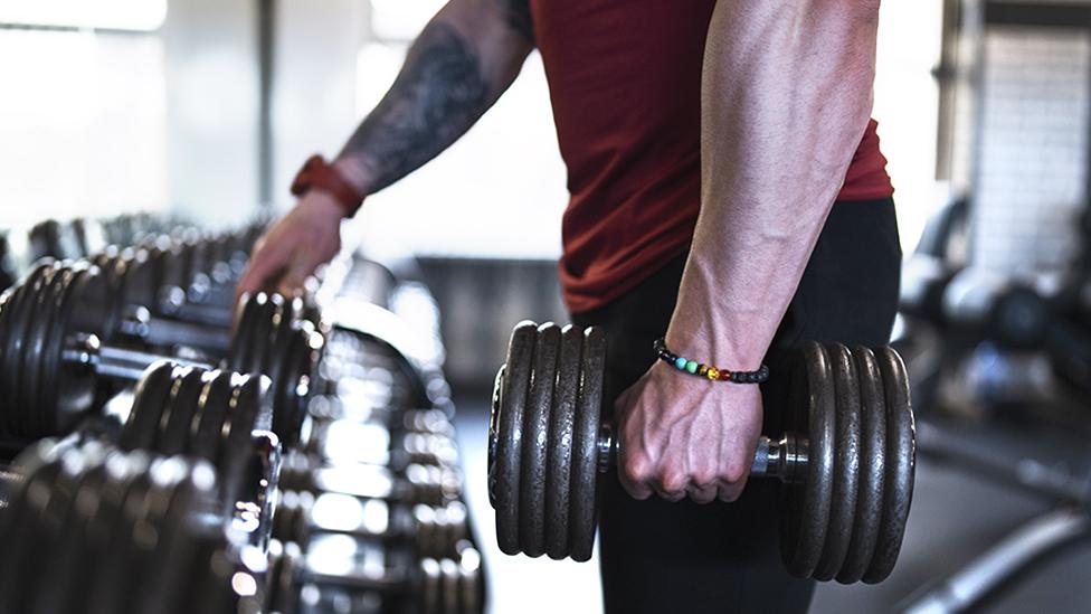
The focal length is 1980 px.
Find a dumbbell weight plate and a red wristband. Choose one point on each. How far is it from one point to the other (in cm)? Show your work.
Dumbbell weight plate: pixel (818, 466), depth ~ 131.5 cm
Red wristband: pixel (328, 183), depth ~ 172.7 cm
Difference across the image ~ 42.9 cm
Depth difference = 172.7 - 131.5 = 41.2 cm
Distance = sqrt(difference across the image**2 + depth difference**2) = sqrt(42.9**2 + 41.2**2) = 59.5 cm
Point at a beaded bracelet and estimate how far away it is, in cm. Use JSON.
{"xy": [708, 368], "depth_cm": 129.4}
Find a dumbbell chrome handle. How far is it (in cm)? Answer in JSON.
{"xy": [764, 457], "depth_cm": 131.7}
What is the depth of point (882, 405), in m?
1.339
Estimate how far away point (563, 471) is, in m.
1.325
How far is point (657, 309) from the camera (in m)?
1.418
